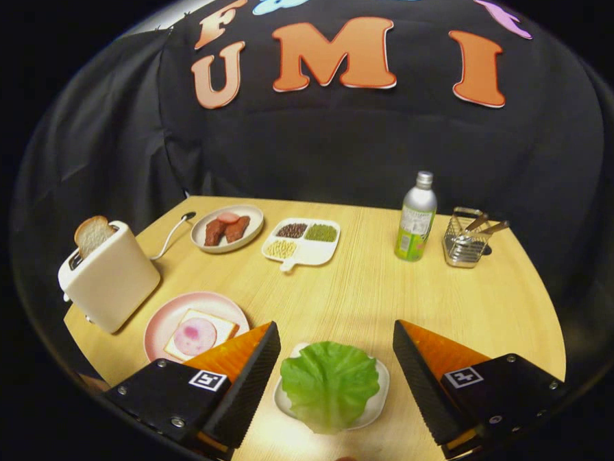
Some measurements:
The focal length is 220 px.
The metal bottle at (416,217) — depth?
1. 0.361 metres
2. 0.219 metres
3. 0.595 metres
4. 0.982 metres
1. 0.361 metres
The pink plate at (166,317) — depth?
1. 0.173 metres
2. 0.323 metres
2. 0.323 metres
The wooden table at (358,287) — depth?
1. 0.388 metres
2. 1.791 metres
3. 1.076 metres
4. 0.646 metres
1. 0.388 metres
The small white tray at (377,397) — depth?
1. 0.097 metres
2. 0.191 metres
2. 0.191 metres
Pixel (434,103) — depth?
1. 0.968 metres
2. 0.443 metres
2. 0.443 metres
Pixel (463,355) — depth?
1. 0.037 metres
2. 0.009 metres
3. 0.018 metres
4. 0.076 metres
4. 0.076 metres
